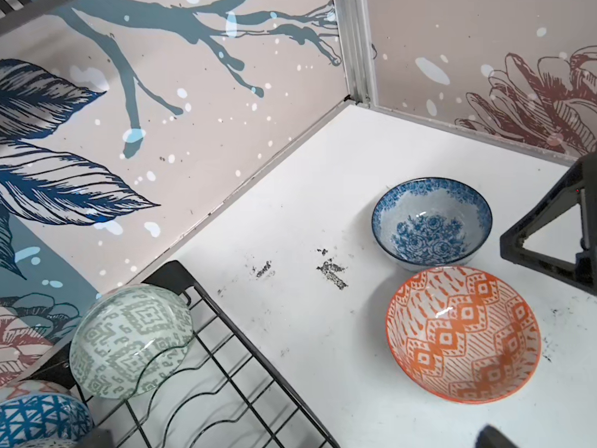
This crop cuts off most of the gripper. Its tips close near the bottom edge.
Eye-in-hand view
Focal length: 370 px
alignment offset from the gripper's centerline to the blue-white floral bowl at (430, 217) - Right by 17 cm / down by 9 cm.
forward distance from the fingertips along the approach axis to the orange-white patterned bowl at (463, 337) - 20 cm.
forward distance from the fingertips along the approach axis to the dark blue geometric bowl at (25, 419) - 15 cm.
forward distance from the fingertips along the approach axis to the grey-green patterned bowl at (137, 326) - 27 cm.
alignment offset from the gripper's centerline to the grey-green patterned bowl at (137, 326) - Left by 17 cm / down by 19 cm.
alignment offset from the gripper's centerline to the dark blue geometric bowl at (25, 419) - Left by 22 cm / down by 18 cm.
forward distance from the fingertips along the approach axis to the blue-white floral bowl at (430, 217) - 33 cm.
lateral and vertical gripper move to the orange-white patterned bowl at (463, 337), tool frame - Right by 17 cm / down by 15 cm.
